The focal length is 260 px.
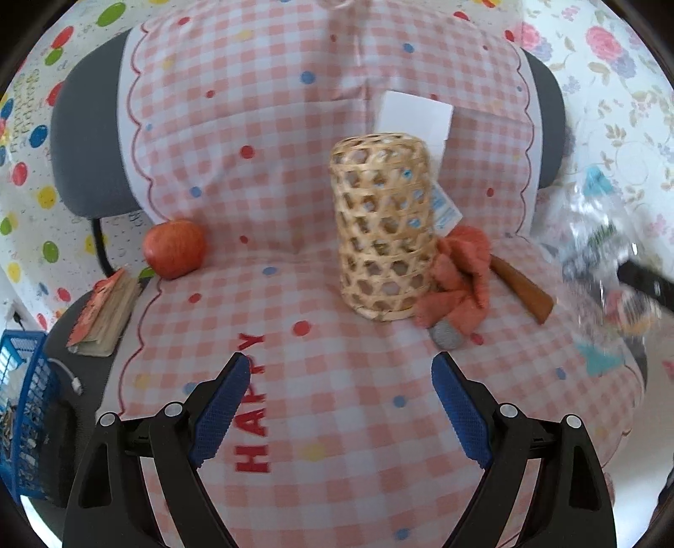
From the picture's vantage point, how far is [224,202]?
26.8 cm

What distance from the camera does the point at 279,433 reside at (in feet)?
0.455

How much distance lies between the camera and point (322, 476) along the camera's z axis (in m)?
0.118

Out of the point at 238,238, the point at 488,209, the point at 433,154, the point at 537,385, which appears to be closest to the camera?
the point at 537,385

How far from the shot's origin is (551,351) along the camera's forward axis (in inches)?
7.40

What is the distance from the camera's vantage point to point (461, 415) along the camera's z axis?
0.077m

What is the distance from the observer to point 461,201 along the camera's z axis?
0.326 m

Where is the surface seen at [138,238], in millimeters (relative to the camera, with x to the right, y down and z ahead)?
(-310, -74, 309)

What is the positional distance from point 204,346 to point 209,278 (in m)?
0.096

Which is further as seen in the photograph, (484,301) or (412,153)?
(484,301)

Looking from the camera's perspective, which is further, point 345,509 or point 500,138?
point 500,138

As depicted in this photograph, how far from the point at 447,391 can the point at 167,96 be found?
34.1cm

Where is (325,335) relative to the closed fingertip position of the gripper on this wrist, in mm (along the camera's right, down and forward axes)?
(-10, 2, 64)

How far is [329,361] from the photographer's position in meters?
0.177

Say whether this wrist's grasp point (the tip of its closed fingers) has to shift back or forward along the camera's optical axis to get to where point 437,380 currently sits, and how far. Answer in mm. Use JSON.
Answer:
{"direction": "back", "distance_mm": 28}

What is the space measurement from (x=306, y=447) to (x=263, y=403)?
0.138 feet

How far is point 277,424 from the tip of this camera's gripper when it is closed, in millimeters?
65

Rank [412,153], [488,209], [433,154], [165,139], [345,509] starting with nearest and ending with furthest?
[345,509]
[412,153]
[165,139]
[433,154]
[488,209]

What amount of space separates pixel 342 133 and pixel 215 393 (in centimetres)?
26.3

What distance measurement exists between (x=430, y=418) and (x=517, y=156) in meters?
0.379

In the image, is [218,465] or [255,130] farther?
[255,130]

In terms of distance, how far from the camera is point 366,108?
229 mm

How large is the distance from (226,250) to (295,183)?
12.5cm

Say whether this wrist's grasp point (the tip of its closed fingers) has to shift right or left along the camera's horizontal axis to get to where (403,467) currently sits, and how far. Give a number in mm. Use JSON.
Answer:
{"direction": "right", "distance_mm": 37}

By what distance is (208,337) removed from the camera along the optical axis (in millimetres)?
199

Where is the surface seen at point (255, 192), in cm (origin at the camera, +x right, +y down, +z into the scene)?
(-9.1, -10.4, 26.3)

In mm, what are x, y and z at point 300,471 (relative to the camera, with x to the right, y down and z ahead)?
(-22, 106, 121)
